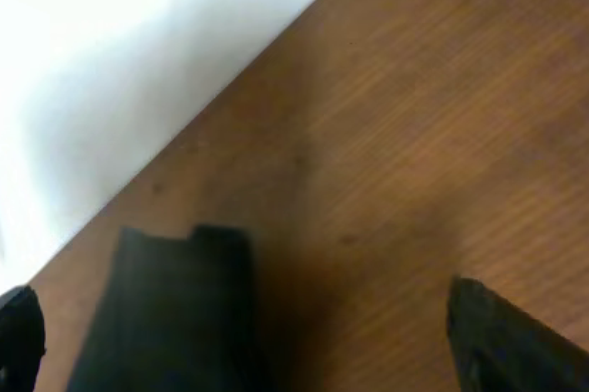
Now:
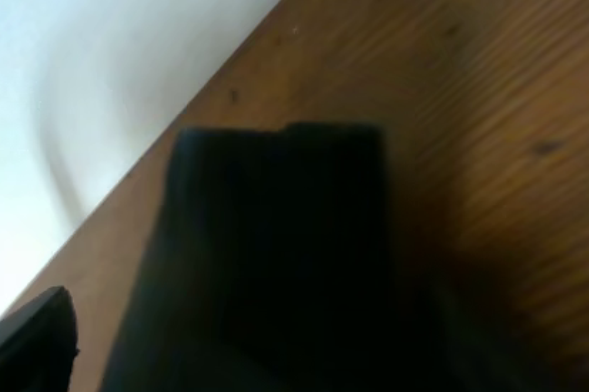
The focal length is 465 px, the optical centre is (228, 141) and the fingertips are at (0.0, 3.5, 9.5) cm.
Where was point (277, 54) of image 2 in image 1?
[190, 160]
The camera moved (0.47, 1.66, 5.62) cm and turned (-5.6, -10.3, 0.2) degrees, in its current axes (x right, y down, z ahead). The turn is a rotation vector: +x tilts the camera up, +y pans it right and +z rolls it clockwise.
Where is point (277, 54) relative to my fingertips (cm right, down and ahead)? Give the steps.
In image 1: (190, 160)
Lens distortion: small
Without the rotation = (190, 160) rotated by (5.6, 10.3, -0.2) degrees = (274, 114)
Disparity in y = 114 − 54 = 60 px
Pixels from centre = 114 − 141 = -27 px
Depth = (focal length × move down − pixels from centre × move ahead) ÷ disparity = (465 × 1.66 − (-27) × 5.62) ÷ 60 = (771.9 − (-151.74)) ÷ 60 = 923.64 ÷ 60 = 15.4 cm
Right of the camera = (x − centre x) × depth ÷ focal length = (277 − 228) × 15.4 ÷ 465 = 1.6 cm
Down from the camera = (y − centre y) × depth ÷ focal length = (54 − 141) × 15.4 ÷ 465 = -2.9 cm
From the fingertips = (right, down, depth) − fingertips = (1.6, -2.9, 15.4) − (0.0, 3.5, 9.5) = (1.6, -6.4, 5.9) cm
Between the fingers? no
